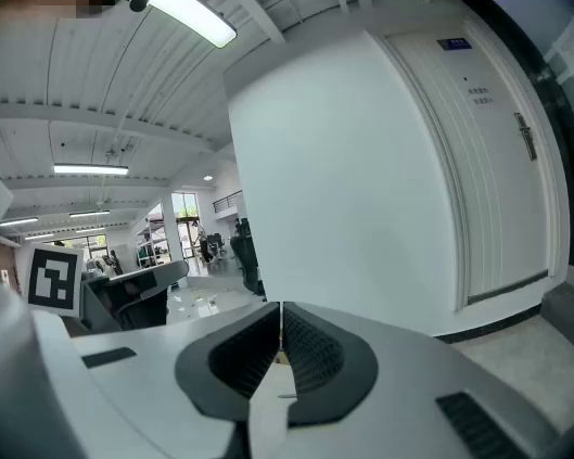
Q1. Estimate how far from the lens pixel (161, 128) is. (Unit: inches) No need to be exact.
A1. 75 in

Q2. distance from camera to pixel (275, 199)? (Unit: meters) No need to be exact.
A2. 1.34 m

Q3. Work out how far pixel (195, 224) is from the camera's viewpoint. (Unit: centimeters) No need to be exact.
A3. 479 cm

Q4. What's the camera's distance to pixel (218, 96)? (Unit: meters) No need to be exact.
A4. 1.75 m

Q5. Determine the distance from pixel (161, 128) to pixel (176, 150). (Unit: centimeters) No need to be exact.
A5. 81 cm

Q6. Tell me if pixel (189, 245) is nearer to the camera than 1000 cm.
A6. yes

